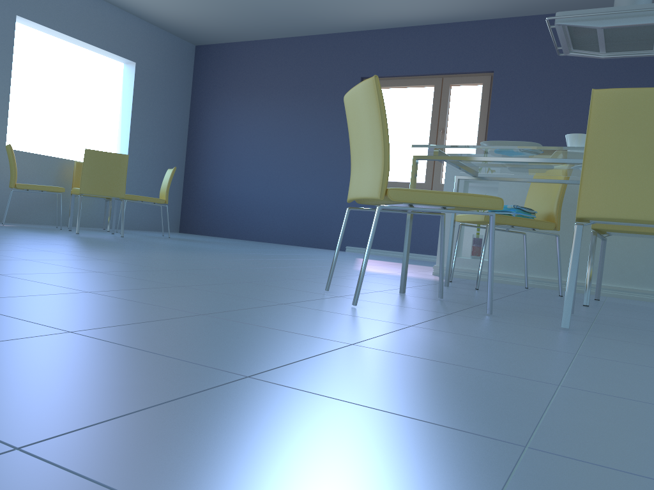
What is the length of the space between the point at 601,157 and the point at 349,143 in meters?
4.90

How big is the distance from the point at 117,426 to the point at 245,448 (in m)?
0.14

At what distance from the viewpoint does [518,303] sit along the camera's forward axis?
231 cm

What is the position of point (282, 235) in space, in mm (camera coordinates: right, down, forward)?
(-535, -119, 6822)

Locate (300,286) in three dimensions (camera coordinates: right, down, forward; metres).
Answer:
(-0.10, 0.16, 2.15)

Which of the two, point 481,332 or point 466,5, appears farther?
point 466,5

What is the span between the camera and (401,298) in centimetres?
208

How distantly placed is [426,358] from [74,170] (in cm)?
572

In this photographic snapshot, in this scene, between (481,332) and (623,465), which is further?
(481,332)

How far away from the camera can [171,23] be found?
6.76 m

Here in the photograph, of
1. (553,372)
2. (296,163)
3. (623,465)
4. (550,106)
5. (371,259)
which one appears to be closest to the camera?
(623,465)

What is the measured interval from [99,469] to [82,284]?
125 cm

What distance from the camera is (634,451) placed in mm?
662

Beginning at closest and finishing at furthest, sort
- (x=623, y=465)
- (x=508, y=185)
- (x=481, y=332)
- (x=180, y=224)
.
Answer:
(x=623, y=465) → (x=481, y=332) → (x=508, y=185) → (x=180, y=224)

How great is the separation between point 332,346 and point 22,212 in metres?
5.47

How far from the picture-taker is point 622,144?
5.27 feet

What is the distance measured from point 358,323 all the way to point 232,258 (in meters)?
2.08

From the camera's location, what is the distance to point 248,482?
1.61 ft

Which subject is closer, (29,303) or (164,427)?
(164,427)

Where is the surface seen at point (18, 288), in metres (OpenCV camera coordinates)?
(-0.79, 0.11, 1.45)

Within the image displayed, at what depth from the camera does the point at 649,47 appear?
3.57 m

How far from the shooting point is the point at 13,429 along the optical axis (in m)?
0.55

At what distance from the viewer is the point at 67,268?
200 centimetres
